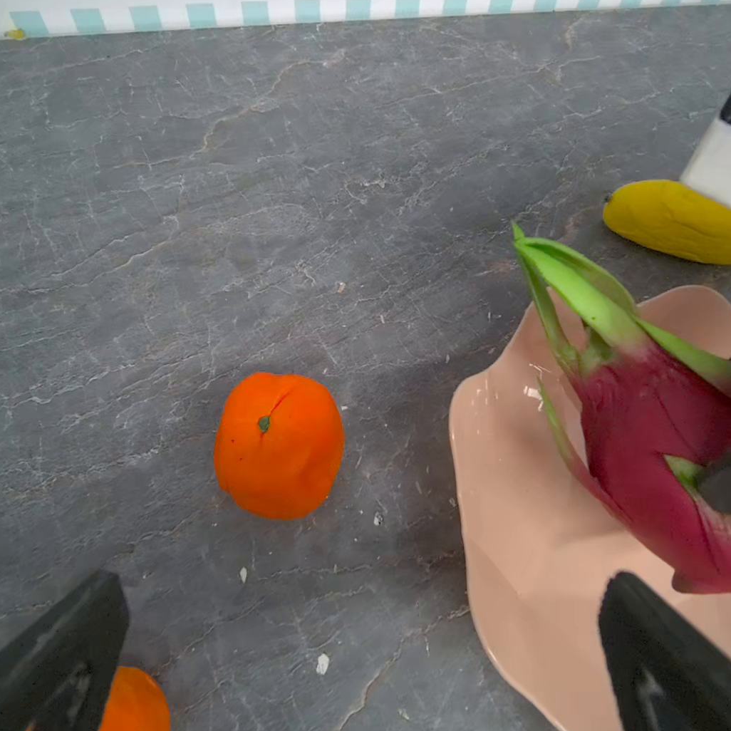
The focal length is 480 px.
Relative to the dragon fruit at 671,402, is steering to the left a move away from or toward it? away from
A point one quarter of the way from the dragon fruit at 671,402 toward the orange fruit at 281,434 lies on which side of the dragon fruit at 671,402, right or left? left
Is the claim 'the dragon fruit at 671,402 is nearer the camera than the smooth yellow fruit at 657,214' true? yes
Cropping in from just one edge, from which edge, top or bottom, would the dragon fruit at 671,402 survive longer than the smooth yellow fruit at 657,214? top
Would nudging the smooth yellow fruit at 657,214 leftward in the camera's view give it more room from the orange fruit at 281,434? no
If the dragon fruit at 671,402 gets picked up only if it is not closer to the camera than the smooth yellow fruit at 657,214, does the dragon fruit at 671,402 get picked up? no
